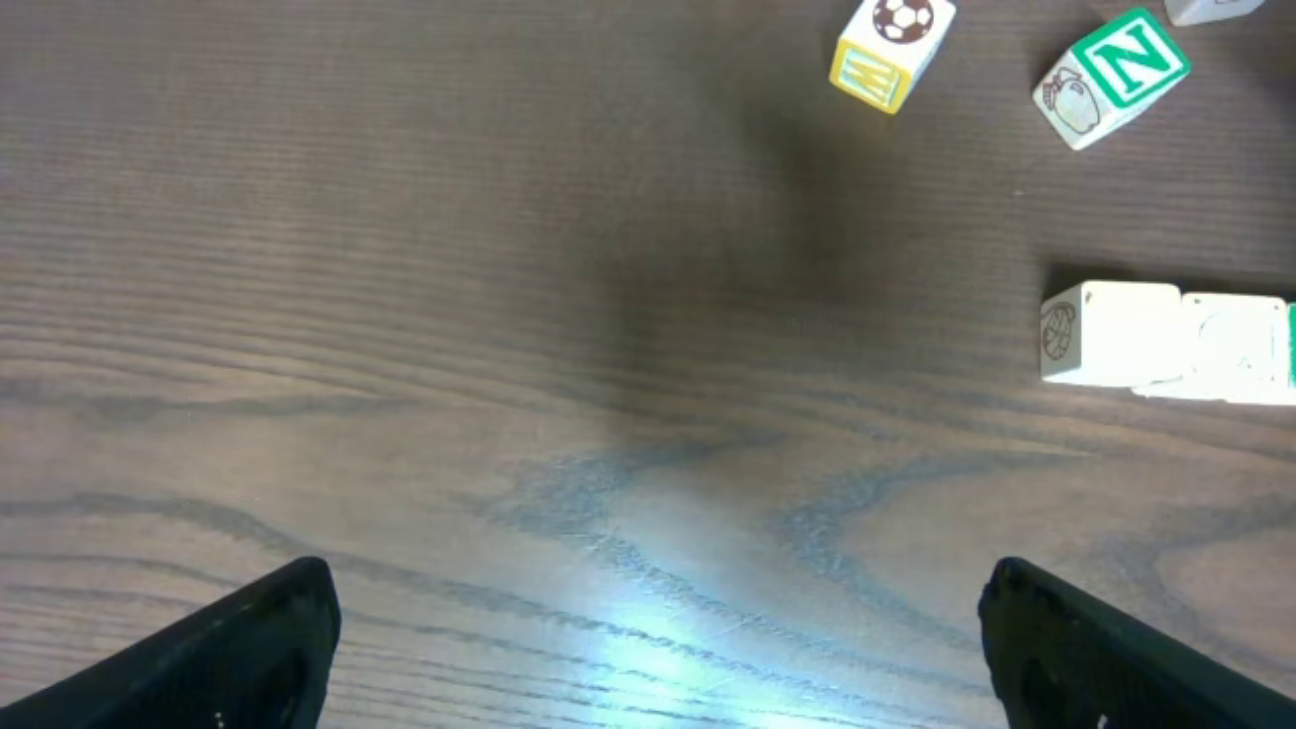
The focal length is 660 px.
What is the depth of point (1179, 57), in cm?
21.8
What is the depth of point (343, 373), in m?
0.269
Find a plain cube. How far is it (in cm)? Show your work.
Position in the image: (1108, 322)
Edges: (1110, 282), (1110, 385)
Size in pixels = 385 - 282 = 103 px
True size ~ 3.4 cm
Depth = focal length * true size / size in pixels = 660 * 3.4 / 103 = 21.8 cm
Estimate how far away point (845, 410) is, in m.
0.244
